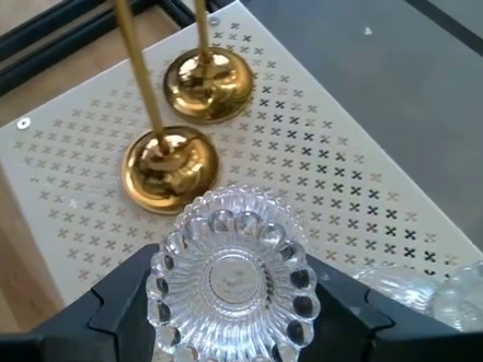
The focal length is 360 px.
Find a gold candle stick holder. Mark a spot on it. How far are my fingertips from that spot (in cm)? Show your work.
Where the fingertips would meet: at (225, 259), depth ≈ 10.9 cm
Gold candle stick holder: at (208, 80), depth ≈ 24.8 cm
Forward = object depth - fingertip depth = 24.8 - 10.9 = 13.9 cm
Right of the fingertips ≈ 0.2 cm
Down from the fingertips ≈ -10.1 cm
Straight-line distance = √(forward² + right² + down²) = √(13.9² + 0.2² + (-10.1)²) = 17.2 cm
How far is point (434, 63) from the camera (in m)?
1.43
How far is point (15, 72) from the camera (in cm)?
47.4
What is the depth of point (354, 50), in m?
1.49
